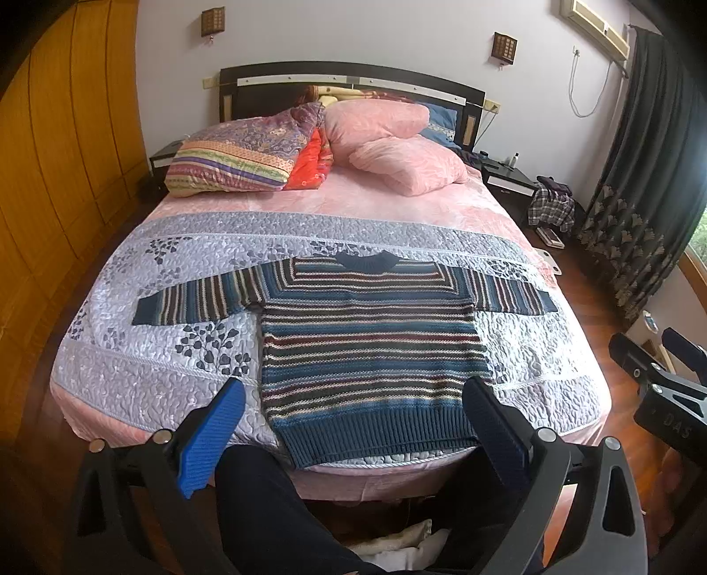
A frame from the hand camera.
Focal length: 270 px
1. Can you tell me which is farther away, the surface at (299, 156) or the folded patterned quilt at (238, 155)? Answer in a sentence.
The surface at (299, 156) lies farther out.
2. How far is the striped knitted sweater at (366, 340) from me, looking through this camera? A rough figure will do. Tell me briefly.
Somewhere near 599 mm.
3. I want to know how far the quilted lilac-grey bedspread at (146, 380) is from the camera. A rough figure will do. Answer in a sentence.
It's roughly 456 mm from the lens.
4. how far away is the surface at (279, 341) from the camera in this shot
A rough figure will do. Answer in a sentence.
I'd say 568 mm.
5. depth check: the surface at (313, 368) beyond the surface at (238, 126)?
No
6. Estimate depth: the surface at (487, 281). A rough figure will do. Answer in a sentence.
That's 788 mm.
